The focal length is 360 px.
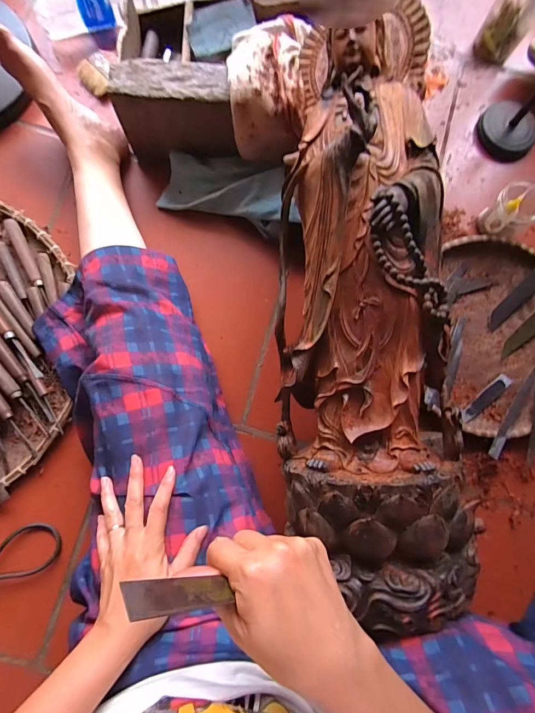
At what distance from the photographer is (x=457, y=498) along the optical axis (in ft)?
1.243

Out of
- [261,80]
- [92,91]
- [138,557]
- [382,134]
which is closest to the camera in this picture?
[138,557]

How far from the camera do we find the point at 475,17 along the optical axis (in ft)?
2.512

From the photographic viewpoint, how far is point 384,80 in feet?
1.468

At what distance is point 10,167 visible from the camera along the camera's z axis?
663mm

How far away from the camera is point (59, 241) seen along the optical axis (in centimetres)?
63.5

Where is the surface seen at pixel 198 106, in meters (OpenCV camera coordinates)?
(-0.101, -0.368, 0.553)

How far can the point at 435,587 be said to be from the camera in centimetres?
35.4

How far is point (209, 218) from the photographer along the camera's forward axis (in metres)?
0.656

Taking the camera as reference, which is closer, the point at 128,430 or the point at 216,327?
the point at 128,430

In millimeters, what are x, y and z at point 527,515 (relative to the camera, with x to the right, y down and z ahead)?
(427, 262, 583)

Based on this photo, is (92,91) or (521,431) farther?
(92,91)

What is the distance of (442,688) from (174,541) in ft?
0.952

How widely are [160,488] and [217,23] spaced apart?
0.710 meters

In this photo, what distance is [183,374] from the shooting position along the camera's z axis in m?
0.485

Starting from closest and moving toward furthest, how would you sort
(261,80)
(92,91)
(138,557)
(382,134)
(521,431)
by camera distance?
(138,557), (382,134), (261,80), (521,431), (92,91)

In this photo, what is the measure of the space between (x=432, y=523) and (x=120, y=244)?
569 millimetres

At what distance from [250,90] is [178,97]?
0.107 meters

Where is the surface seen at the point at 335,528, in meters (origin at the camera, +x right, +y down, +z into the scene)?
(0.072, 0.183, 0.380)

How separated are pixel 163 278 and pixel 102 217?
13.7 centimetres

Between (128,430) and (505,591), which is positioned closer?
(128,430)

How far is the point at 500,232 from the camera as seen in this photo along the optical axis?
654mm

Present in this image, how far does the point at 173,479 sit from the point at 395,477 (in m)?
0.245
